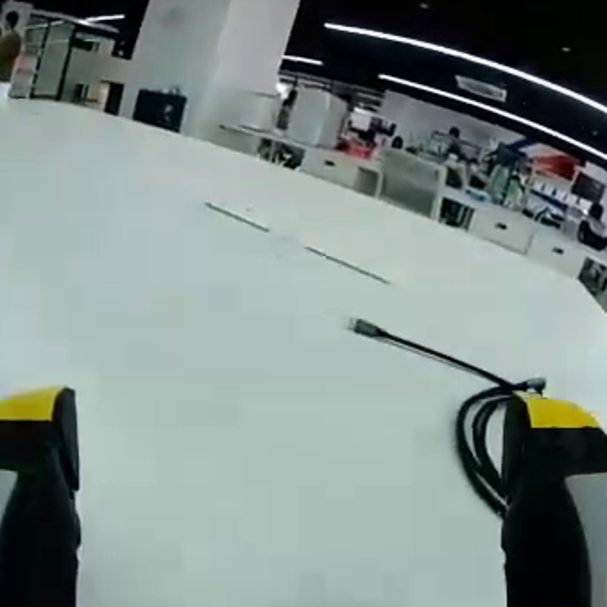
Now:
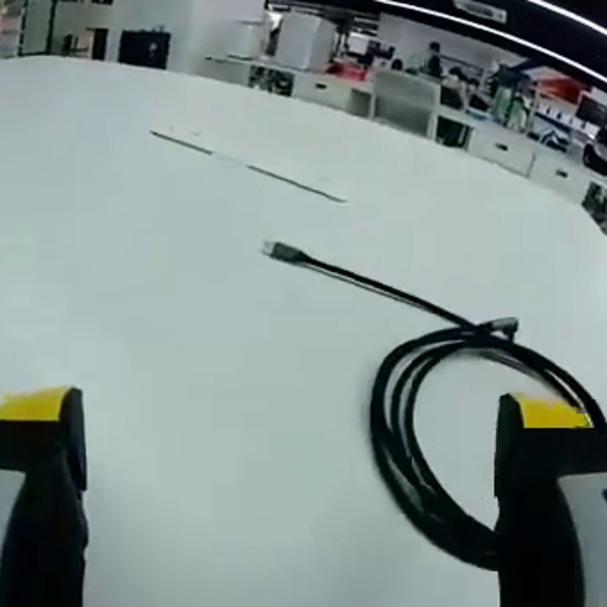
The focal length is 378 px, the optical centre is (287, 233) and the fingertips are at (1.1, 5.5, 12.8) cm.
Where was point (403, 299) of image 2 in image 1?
[459, 366]
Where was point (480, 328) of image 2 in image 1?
[517, 386]
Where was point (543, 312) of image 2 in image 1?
[558, 372]
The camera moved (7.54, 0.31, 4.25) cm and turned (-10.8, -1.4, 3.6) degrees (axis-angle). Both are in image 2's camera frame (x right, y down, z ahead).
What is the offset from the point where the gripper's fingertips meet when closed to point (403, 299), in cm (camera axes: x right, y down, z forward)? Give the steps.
In image 1: (459, 366)
Lens distortion: too large to triangulate
Estimated depth ≈ 25.5 cm
Right of the camera ≈ 8.2 cm
Down from the camera ≈ 4.7 cm
From the fingertips = (right, down, depth) - fingertips = (8.2, 4.7, 25.5) - (1.1, 5.5, 12.8) = (7.1, -0.8, 12.7) cm
Would the fingertips close on that exact spot? no
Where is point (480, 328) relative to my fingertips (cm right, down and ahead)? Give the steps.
In image 1: (517, 386)
Lens distortion: too large to triangulate
Estimated depth ≈ 22.7 cm
Right of the camera ≈ 13.1 cm
Down from the camera ≈ 6.5 cm
From the fingertips = (right, down, depth) - fingertips = (13.1, 6.5, 22.7) - (1.1, 5.5, 12.8) = (12.0, 1.0, 9.9) cm
Would the fingertips close on that exact spot? no
